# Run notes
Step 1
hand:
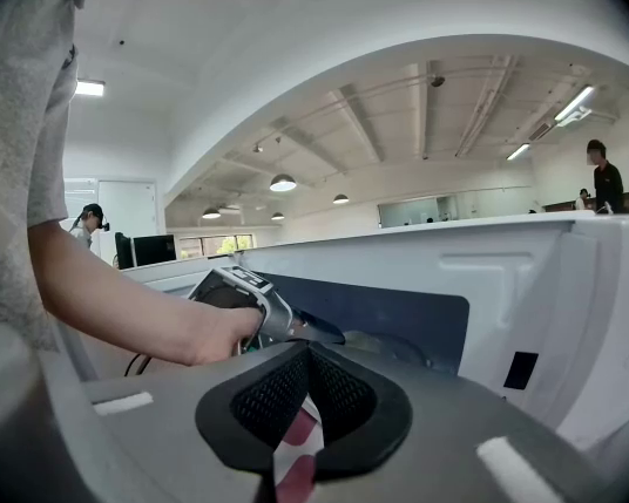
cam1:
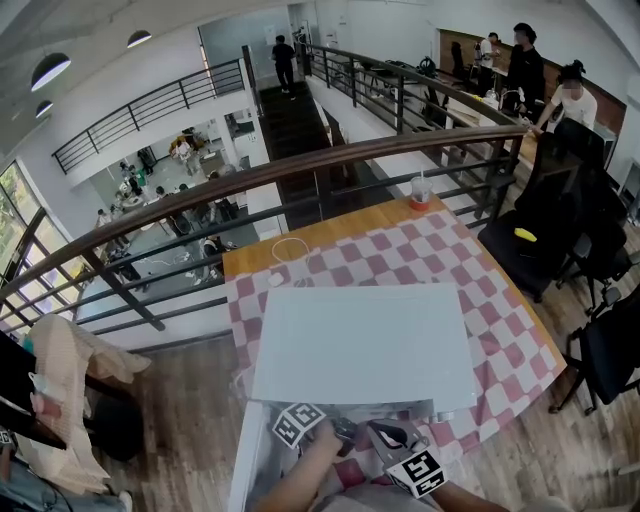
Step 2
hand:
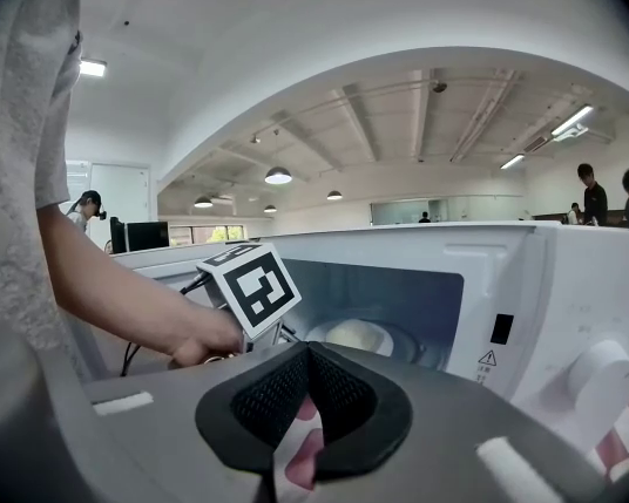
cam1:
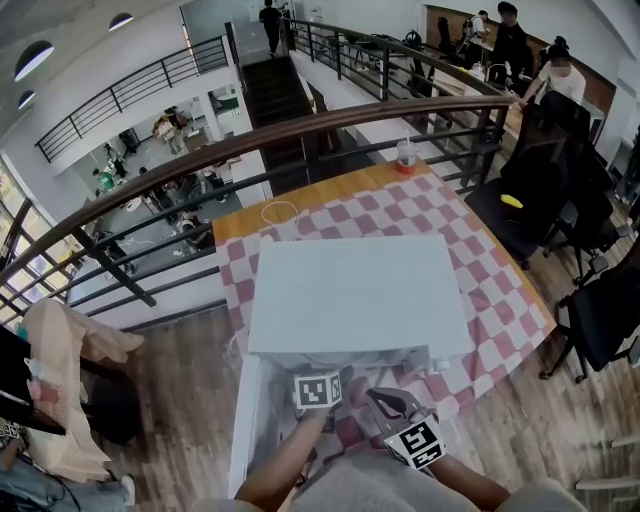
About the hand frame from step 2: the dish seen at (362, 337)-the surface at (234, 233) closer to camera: the dish seen at (362, 337)
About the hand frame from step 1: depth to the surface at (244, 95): 1.28 m
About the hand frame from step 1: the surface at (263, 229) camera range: 5.99 m
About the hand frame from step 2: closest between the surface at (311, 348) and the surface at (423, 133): the surface at (311, 348)
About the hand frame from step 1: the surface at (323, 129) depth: 3.41 m
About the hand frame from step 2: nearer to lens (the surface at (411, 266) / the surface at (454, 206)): the surface at (411, 266)
